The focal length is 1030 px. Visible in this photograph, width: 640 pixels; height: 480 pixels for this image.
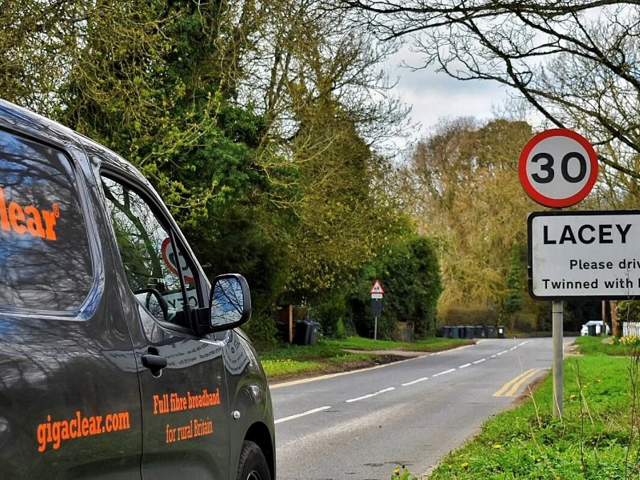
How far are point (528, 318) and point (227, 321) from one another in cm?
7654

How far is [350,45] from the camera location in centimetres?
2945

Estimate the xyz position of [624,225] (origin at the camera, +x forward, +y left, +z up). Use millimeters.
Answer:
(9493, -2821, 132)

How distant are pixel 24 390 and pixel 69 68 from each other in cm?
1362

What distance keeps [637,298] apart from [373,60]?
22.1m

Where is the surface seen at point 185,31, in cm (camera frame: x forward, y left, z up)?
(2600, 343, 530)

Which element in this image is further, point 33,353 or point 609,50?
point 609,50

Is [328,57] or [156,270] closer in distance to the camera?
[156,270]

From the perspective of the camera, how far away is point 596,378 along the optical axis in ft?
62.6

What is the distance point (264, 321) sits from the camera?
108ft

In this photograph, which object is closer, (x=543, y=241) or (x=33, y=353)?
(x=33, y=353)

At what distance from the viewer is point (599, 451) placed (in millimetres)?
7992

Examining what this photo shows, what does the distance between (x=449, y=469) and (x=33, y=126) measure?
531 centimetres

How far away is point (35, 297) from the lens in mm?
2944

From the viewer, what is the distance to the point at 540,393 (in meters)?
16.4

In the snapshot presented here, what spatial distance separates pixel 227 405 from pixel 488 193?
191ft

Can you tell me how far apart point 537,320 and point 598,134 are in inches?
2210

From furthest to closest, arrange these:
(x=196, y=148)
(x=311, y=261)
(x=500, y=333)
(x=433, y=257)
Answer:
(x=500, y=333)
(x=433, y=257)
(x=311, y=261)
(x=196, y=148)

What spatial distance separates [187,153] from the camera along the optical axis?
2516cm

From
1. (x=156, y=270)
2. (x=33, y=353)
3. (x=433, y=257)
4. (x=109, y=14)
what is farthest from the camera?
(x=433, y=257)

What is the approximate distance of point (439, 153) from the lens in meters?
65.8

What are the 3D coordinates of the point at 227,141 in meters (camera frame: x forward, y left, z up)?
(25.46, 2.29, 2.46)

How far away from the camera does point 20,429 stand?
2.68m
